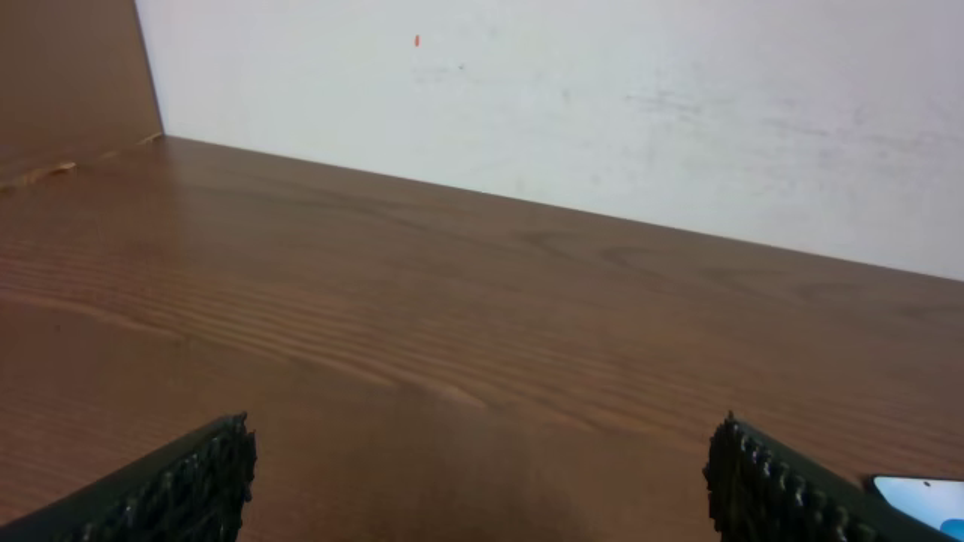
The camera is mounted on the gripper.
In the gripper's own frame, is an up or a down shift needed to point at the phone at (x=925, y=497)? Down
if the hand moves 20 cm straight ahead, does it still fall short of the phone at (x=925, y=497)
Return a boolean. False
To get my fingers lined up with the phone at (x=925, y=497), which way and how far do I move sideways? Right by 26.3 cm
